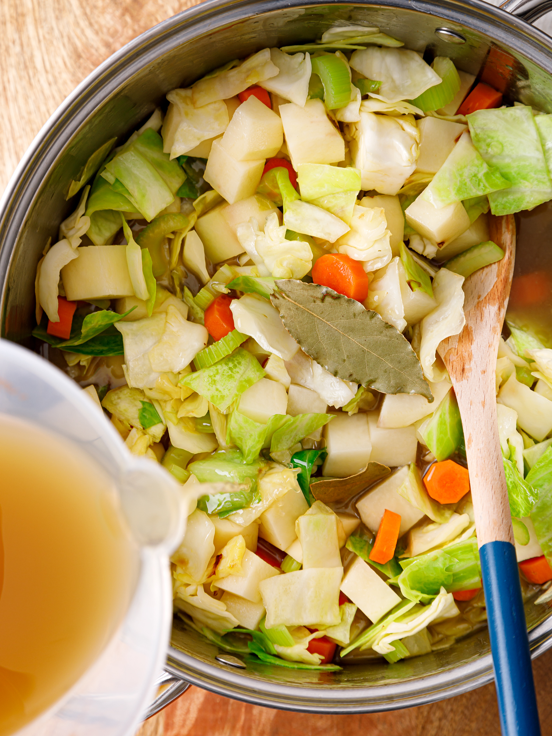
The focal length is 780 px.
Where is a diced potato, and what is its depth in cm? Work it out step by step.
Location: (228, 223)
Edge pixels: (203, 246), (267, 199)
Apparent size = sqrt((267 - 203)^2 + (246 - 199)^2) = 79 px
True size: about 3.4 cm
Distance = focal length * true size / apparent size = 780 * 3.4 / 79 = 33.6 cm
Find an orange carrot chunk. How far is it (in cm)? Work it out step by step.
Location: (341, 275)
Edge pixels: (315, 262), (367, 289)
Apparent size = sqrt((367 - 315)^2 + (289 - 262)^2) = 59 px
True size: about 2.4 cm
Distance = focal length * true size / apparent size = 780 * 2.4 / 59 = 31.7 cm
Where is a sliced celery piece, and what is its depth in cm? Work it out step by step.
Location: (474, 258)
Edge pixels: (446, 268), (501, 248)
Apparent size = sqrt((501 - 446)^2 + (268 - 248)^2) = 59 px
True size: about 2.5 cm
Distance = focal length * true size / apparent size = 780 * 2.5 / 59 = 33.1 cm
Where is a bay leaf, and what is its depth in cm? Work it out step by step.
Location: (349, 339)
Edge pixels: (276, 285), (432, 395)
Apparent size = sqrt((432 - 276)^2 + (395 - 285)^2) = 191 px
True size: about 7.8 cm
Distance = focal length * true size / apparent size = 780 * 7.8 / 191 = 31.9 cm
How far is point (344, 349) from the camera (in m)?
0.317
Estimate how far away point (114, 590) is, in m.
0.224
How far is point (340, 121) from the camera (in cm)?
32.8
